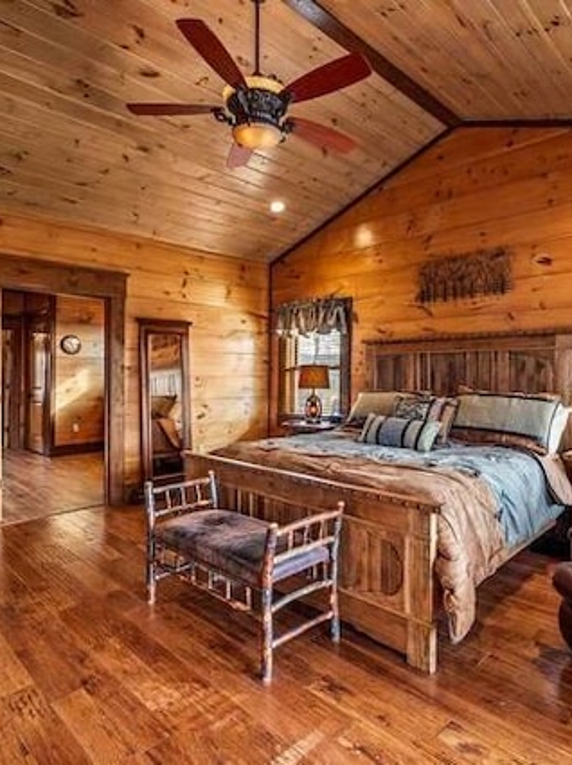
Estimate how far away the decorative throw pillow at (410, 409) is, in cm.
410.2
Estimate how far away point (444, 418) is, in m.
4.000
